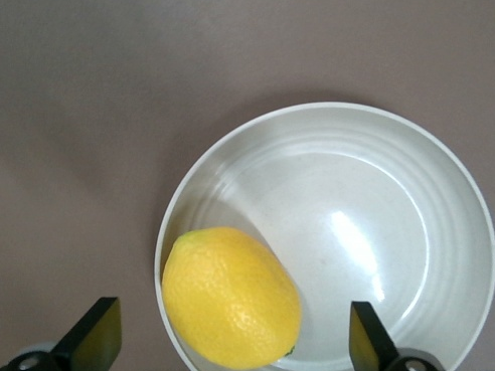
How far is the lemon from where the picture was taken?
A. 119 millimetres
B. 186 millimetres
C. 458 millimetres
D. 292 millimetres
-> B. 186 millimetres
